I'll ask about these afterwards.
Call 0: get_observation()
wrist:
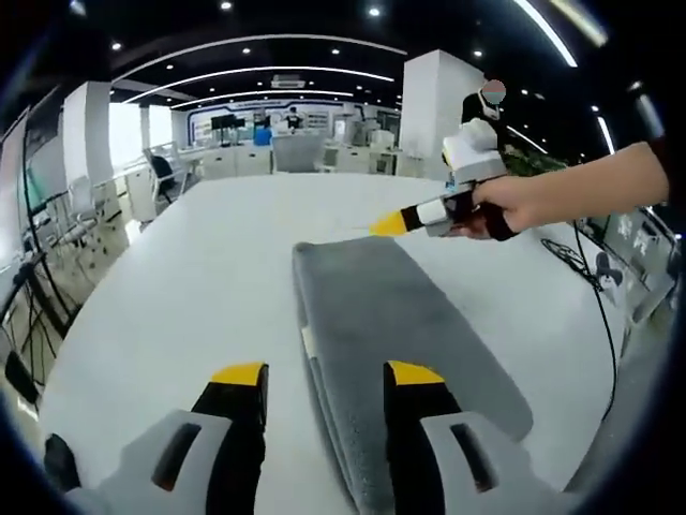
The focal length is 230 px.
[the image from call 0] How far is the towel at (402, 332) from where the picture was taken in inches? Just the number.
9.3
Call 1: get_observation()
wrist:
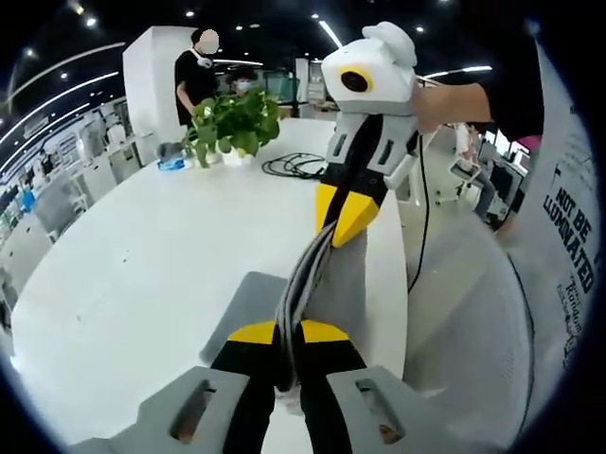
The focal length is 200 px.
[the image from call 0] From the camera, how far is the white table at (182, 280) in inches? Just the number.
11.0
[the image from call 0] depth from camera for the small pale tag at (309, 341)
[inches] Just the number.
8.7
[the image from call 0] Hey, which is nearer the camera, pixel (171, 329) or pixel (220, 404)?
pixel (220, 404)
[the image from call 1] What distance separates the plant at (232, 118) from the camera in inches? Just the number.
21.6
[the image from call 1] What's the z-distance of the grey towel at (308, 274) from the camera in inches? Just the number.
5.5
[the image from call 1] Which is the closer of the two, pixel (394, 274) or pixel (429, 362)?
pixel (429, 362)
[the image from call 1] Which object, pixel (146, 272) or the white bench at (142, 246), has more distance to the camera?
white bench at (142, 246)
